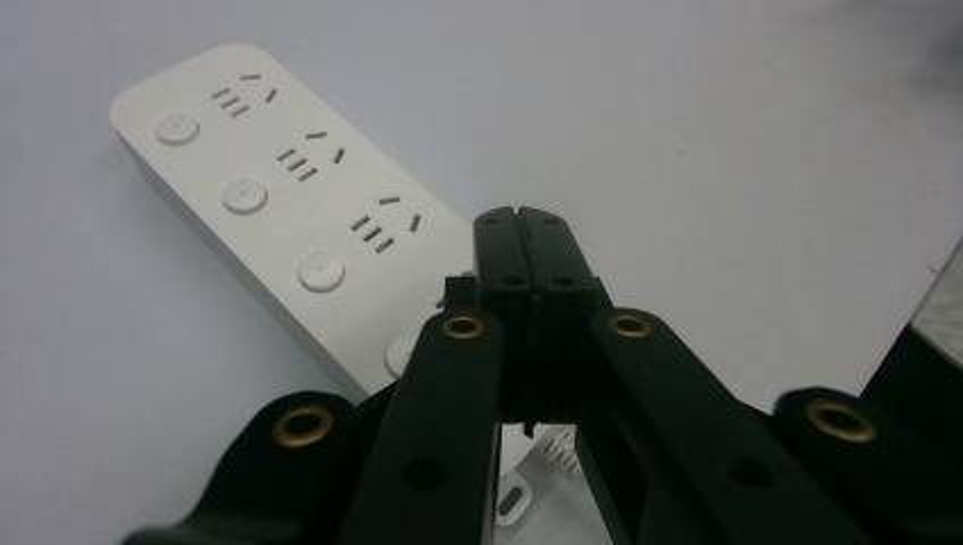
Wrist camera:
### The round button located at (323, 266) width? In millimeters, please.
Approximately 14 millimeters.

